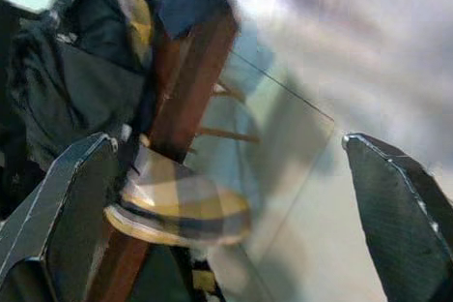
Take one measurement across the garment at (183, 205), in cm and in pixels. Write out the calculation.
True size ≈ 11.8 cm
Edge pixels: (165, 243), (199, 175)
Size in the image = √((199 - 165)² + (243 - 175)²) = 76 px
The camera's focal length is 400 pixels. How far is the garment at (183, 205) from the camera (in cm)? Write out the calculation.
Depth = focal length × true size / size in the image = 400 × 11.8 / 76 = 62.1 cm
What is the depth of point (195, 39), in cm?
54.4
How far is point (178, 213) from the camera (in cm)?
59.0
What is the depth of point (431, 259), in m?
0.072
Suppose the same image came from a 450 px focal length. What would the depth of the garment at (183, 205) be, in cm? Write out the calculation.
Depth = focal length × true size / size in the image = 450 × 11.8 / 76 = 69.9 cm
